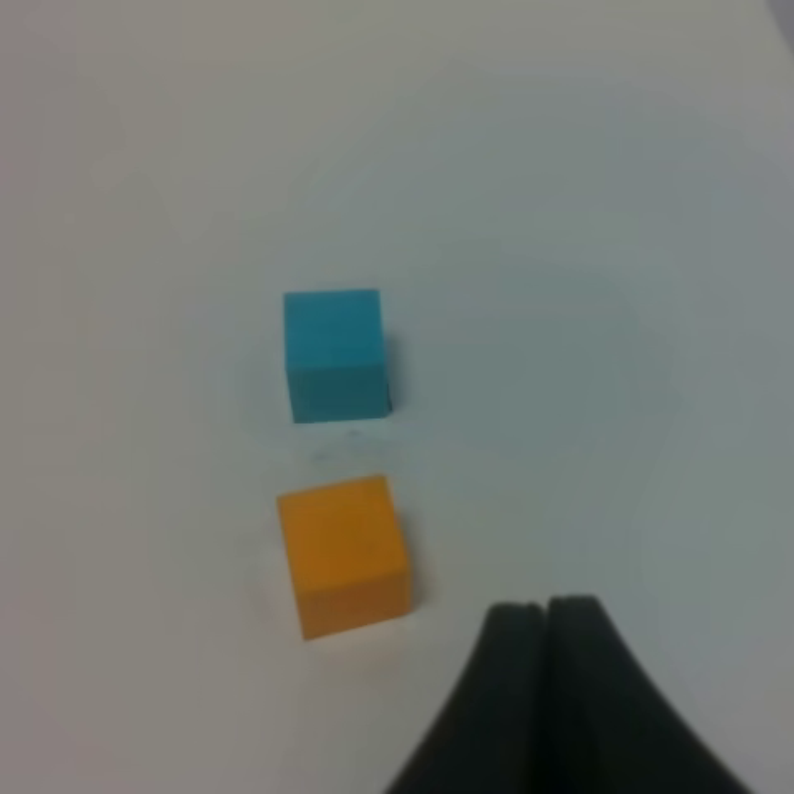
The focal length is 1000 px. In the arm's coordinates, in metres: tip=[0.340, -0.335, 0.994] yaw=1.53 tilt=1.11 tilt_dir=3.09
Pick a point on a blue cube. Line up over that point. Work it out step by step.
Blue cube: pixel (336, 346)
Going straight down, the gripper lands: below the picture
Error right in the picture: about -0.056 m
Error up in the picture: about 0.234 m
Picture right, in the arm's axes = (cos(yaw), sin(yaw)) = (cos(1.53), sin(1.53)) = (0.041, 0.999)
Picture up, in the arm's axes = (-sin(yaw), cos(yaw)) = (-0.999, 0.041)
Move = error right * picture right + error up * picture up = -0.056 * (0.041, 0.999) + 0.234 * (-0.999, 0.041) = (-0.236, -0.046) m
Goal = tip + move = (0.340, -0.335) + (-0.236, -0.046) = (0.104, -0.381) m
Distance to move = sqrt((-0.236)^2 + (-0.046)^2) = 0.240 m
Already lined up (within 0.02 m)? 0.240 >= 0.02, so no
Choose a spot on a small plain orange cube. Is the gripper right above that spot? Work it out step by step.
Small plain orange cube: pixel (351, 569)
Going straight down, the gripper lands: below the picture
Error right in the picture: about -0.041 m
Error up in the picture: about 0.130 m
Picture right, in the arm's axes = (cos(yaw), sin(yaw)) = (cos(1.53), sin(1.53)) = (0.041, 0.999)
Picture up, in the arm's axes = (-sin(yaw), cos(yaw)) = (-0.999, 0.041)
Move = error right * picture right + error up * picture up = -0.041 * (0.041, 0.999) + 0.130 * (-0.999, 0.041) = (-0.132, -0.036) m
Goal = tip + move = (0.340, -0.335) + (-0.132, -0.036) = (0.208, -0.371) m
Distance to move = sqrt((-0.132)^2 + (-0.036)^2) = 0.137 m
Lined up (within 0.02 m)? 0.137 >= 0.02, so no
